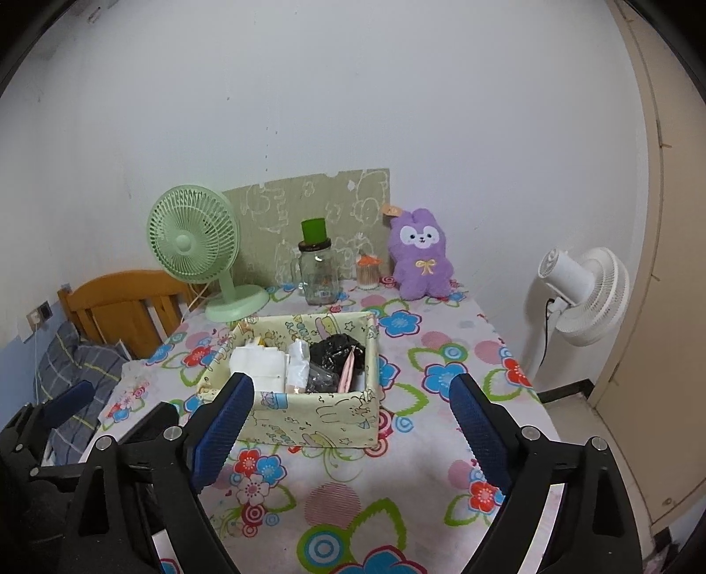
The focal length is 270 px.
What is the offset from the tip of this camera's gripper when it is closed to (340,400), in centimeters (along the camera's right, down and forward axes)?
(-1.0, 5.2, 10.7)

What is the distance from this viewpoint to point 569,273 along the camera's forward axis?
517 millimetres

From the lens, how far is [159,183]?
0.59 metres

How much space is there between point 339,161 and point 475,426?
2.110 feet

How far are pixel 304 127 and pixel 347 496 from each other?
70.9cm

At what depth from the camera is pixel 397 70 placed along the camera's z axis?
475 mm

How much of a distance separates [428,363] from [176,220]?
522 mm

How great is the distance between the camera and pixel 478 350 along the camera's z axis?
0.41 meters

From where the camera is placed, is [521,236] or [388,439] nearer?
[388,439]

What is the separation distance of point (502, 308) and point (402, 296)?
1.337 ft

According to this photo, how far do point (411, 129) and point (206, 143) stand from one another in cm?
52.8

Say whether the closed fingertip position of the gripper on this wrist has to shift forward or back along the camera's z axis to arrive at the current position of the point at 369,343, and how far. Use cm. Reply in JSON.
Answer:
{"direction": "forward", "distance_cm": 17.8}

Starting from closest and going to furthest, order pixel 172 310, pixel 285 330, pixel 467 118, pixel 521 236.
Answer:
1. pixel 285 330
2. pixel 467 118
3. pixel 521 236
4. pixel 172 310

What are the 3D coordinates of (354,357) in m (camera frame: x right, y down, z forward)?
(0.005, 0.072, 0.352)

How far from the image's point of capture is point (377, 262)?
598 mm

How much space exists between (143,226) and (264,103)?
524 millimetres

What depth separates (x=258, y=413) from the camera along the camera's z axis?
25.7 centimetres

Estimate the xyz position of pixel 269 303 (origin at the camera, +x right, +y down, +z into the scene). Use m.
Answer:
(-0.199, 0.004, 0.643)

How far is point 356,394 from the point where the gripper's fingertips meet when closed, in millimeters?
118

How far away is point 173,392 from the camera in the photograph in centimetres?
37.9

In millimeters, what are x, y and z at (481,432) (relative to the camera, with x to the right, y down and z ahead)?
(46, 46, 80)

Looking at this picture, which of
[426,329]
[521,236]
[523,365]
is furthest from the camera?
[523,365]

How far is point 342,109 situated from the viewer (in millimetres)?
530

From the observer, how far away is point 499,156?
562mm

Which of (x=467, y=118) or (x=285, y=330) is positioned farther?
(x=467, y=118)

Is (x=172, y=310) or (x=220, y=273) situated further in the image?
(x=172, y=310)

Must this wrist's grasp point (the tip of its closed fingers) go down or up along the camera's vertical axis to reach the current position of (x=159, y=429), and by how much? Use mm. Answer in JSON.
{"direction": "down", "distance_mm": 27}
